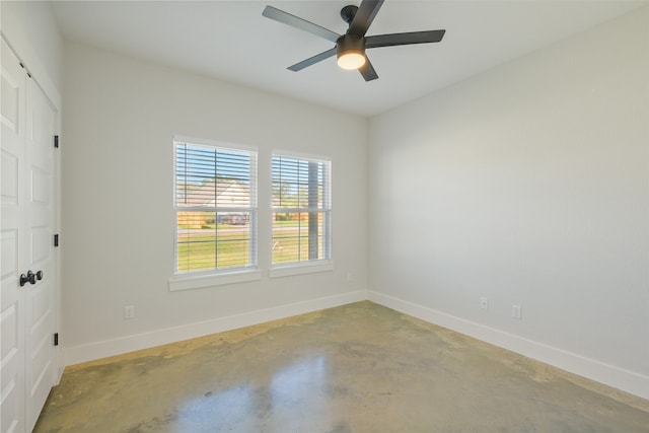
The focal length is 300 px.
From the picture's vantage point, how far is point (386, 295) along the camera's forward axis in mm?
4297

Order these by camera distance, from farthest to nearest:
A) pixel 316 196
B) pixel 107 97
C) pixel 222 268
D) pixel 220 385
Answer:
pixel 316 196
pixel 222 268
pixel 107 97
pixel 220 385

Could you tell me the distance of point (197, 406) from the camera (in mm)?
2049

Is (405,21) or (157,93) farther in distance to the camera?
(157,93)

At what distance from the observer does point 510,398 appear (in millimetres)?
2148

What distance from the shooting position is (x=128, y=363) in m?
2.61

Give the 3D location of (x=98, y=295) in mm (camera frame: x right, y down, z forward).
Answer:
(-2051, 719, 2717)

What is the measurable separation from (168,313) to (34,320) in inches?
48.7

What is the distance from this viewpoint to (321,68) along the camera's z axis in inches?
120

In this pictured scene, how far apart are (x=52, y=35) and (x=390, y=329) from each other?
402 centimetres

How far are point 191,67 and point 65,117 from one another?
1.19 metres

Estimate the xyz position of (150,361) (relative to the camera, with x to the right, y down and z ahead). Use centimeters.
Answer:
(-155, 129, 266)

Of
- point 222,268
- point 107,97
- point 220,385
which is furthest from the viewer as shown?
point 222,268

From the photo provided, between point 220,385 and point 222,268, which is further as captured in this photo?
point 222,268

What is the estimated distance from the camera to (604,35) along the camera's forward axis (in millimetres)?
2352

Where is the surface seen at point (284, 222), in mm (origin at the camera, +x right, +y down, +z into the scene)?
(-525, 80, 3920)

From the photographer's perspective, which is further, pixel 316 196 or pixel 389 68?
pixel 316 196

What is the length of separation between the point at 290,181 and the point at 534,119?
271 cm

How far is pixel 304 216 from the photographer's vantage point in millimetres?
4129

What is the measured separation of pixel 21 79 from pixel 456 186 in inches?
144

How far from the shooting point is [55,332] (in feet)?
7.56

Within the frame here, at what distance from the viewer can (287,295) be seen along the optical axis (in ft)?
12.6

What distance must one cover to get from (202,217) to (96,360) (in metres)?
1.57
